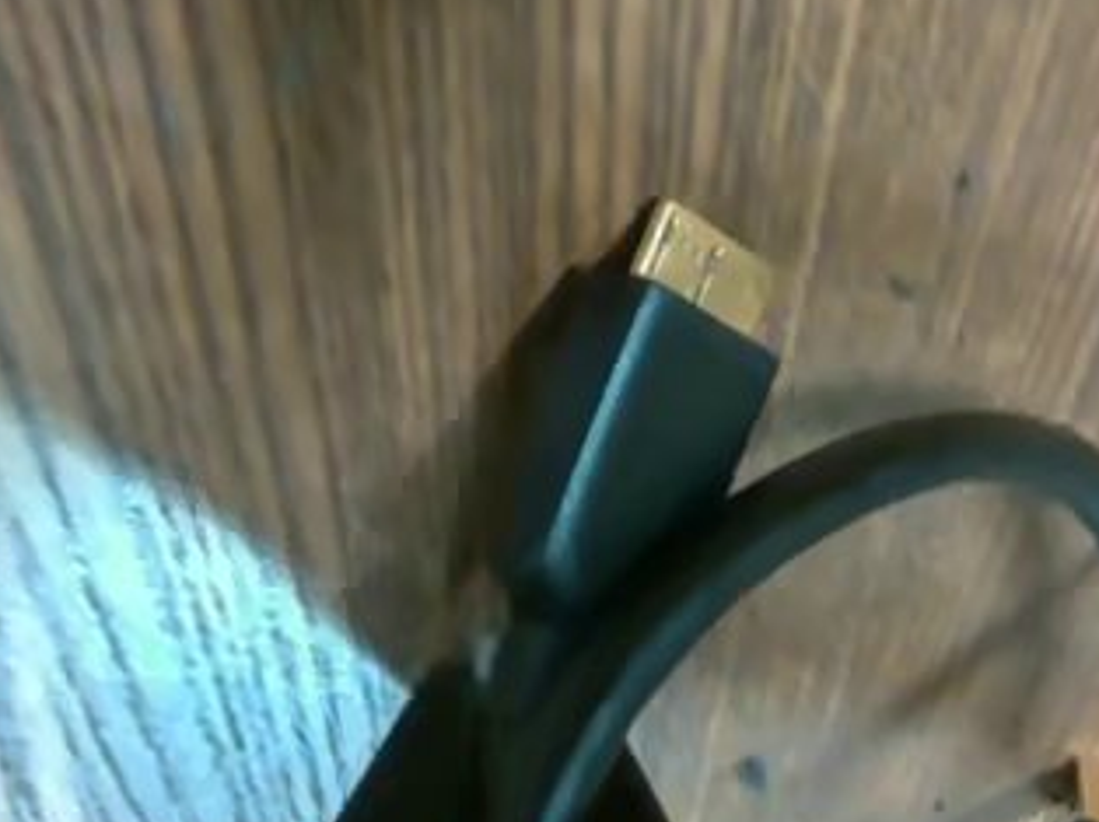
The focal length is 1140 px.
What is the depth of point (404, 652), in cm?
9.5
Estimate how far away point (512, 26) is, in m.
0.066
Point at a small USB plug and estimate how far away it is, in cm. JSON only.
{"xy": [649, 372], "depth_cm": 7.6}
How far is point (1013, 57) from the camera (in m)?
0.081
